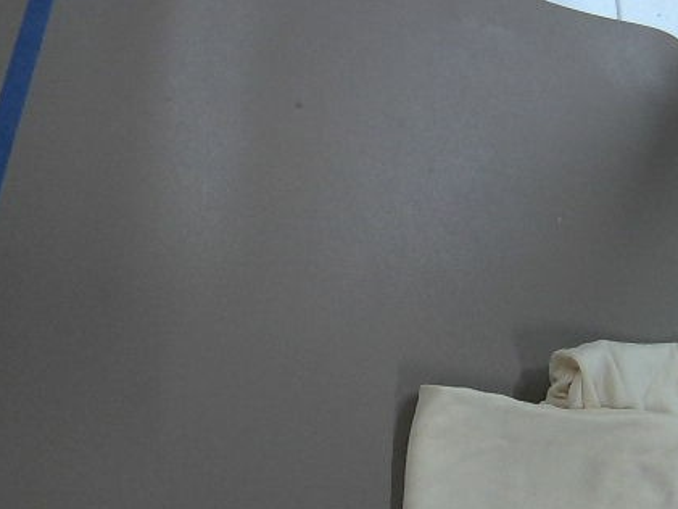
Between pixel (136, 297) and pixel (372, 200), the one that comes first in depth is pixel (136, 297).
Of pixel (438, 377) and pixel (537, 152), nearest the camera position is pixel (438, 377).
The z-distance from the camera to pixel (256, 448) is 0.284 m.
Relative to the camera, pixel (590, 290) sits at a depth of 0.371 m.
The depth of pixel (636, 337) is 0.370 m.
